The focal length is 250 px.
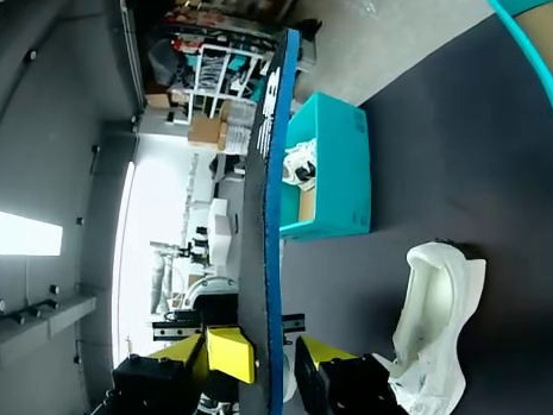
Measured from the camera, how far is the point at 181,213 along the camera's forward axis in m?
4.522

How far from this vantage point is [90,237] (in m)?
3.844

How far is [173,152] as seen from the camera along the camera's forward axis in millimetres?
4673

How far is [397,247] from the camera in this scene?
417 millimetres

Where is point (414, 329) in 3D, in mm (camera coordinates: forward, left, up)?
(276, -195, -158)

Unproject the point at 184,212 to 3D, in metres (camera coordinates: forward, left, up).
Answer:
(3.896, 1.486, -0.053)

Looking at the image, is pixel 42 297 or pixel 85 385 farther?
pixel 85 385

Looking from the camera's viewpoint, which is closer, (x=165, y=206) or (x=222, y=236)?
(x=222, y=236)

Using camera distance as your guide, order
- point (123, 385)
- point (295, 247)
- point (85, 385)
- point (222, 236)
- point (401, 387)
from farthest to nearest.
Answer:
point (85, 385) → point (222, 236) → point (295, 247) → point (401, 387) → point (123, 385)

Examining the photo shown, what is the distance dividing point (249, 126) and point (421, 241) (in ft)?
9.017

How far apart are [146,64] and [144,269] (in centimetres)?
389.2

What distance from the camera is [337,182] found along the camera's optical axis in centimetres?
48.3

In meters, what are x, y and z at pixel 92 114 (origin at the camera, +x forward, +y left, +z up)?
(3.466, 3.276, 1.879)

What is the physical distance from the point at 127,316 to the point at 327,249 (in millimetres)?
4817

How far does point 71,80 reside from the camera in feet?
8.005

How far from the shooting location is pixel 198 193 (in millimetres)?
4529

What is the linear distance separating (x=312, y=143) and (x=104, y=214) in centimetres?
479.7

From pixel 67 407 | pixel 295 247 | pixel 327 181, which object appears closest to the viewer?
pixel 327 181

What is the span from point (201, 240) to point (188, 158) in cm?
179.5

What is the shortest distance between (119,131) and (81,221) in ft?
6.631

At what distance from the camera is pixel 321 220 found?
17.92 inches

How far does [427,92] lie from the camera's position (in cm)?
37.4

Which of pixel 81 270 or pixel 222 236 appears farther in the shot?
pixel 81 270
